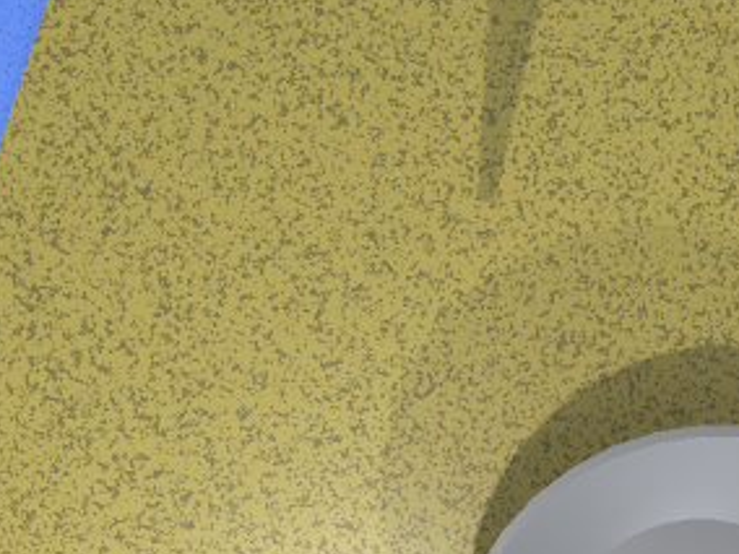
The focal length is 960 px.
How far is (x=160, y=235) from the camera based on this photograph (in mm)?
278

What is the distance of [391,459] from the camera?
275 millimetres

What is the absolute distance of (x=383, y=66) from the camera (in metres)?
0.269

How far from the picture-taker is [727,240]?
0.261 m

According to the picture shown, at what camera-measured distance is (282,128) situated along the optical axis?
27.3cm

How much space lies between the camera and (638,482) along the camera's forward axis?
9.94 inches

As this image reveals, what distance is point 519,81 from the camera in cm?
26.5

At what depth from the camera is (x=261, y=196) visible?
0.275 meters
